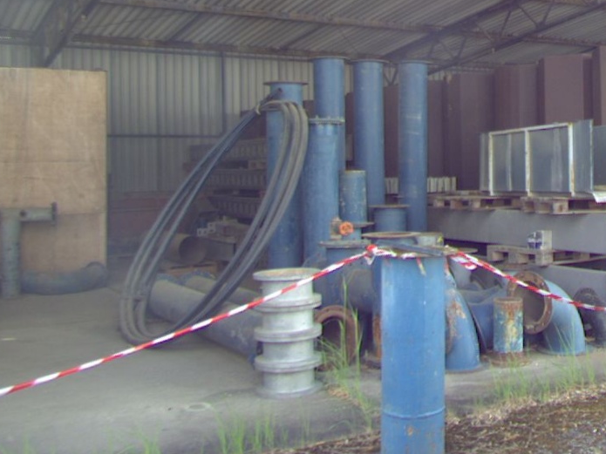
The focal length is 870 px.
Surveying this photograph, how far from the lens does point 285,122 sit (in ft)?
24.8

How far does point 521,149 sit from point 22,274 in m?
6.35

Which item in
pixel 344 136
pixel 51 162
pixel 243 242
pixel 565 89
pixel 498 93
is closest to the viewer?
pixel 243 242

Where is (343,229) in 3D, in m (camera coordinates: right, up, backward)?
(0.41, -0.03, -8.36)

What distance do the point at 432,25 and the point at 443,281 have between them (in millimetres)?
11533

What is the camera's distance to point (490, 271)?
8.91 m

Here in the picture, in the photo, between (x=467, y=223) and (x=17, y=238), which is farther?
(x=17, y=238)

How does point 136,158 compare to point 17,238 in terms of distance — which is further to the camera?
point 136,158

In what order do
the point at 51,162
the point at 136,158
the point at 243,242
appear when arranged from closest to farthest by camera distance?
the point at 243,242 < the point at 51,162 < the point at 136,158

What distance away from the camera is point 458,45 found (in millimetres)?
20487

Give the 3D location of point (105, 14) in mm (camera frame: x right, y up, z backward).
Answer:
(-3628, 3863, -16960)

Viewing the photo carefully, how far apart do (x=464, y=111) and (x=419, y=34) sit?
8262mm

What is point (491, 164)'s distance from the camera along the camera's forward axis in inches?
348

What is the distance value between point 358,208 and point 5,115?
545 centimetres

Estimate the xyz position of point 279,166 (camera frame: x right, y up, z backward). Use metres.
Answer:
(-0.18, 0.48, -7.20)

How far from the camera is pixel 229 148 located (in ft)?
29.3

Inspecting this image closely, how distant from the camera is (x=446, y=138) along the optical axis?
11.7 metres

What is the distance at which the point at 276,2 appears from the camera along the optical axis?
16487mm

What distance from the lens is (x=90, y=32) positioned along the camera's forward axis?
59.6 ft

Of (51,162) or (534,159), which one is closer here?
(534,159)

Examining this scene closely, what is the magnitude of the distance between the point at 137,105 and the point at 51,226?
7378mm

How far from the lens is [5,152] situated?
38.4 feet

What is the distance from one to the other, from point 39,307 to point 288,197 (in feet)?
11.4
